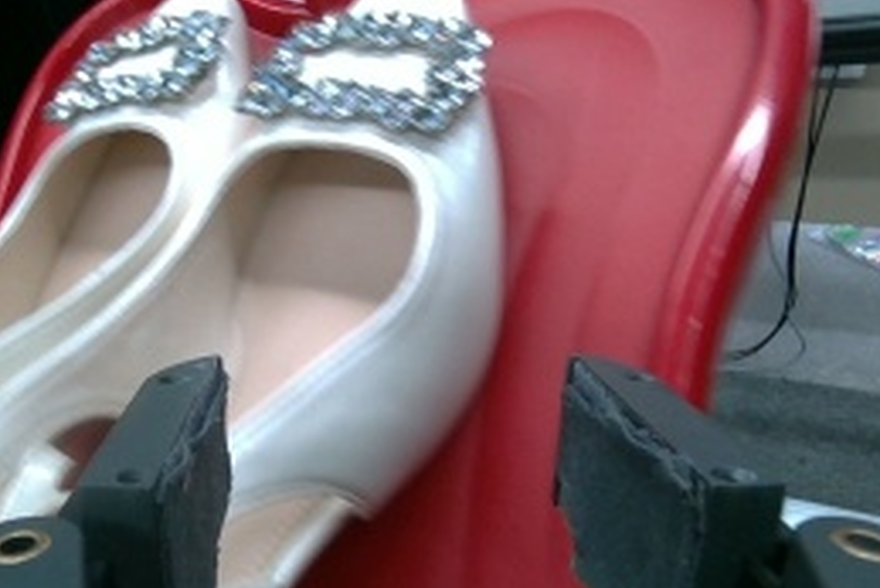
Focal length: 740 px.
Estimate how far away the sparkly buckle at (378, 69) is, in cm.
20.7
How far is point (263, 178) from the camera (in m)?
0.200
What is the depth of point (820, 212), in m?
1.306
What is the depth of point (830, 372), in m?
1.499
